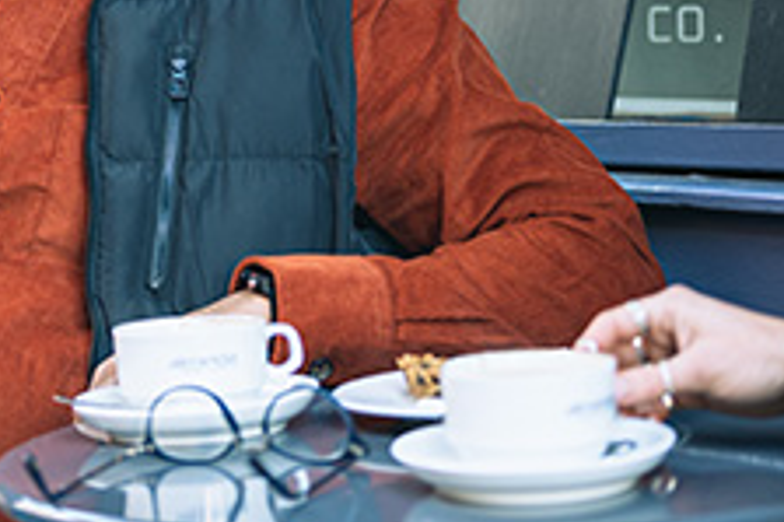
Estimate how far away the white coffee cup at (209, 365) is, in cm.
193.4
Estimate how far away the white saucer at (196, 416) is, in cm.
191.7
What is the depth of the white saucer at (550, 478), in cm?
168.4
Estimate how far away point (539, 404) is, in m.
1.71
